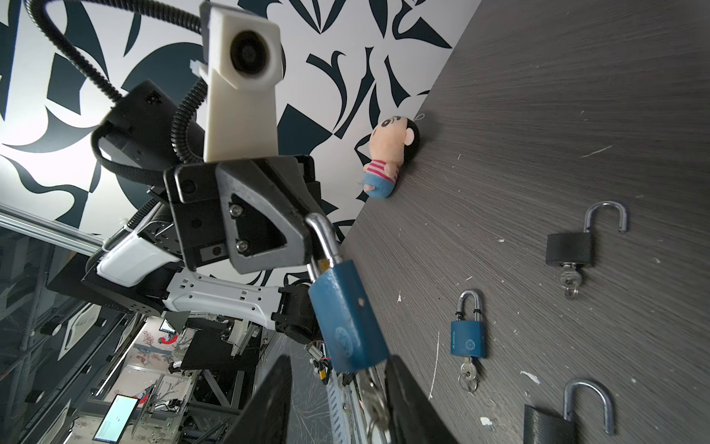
### sideways move needed to align with the small silver key at (374,400)?
right by 12 mm

